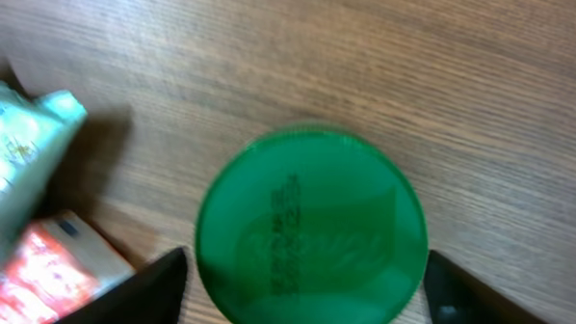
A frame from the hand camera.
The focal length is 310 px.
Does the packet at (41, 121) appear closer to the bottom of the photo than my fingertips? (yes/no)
No.
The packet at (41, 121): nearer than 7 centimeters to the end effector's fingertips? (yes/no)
No.
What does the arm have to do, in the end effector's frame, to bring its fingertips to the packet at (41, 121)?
Left by 11.8 centimeters; up by 2.5 centimeters; forward by 5.8 centimeters.
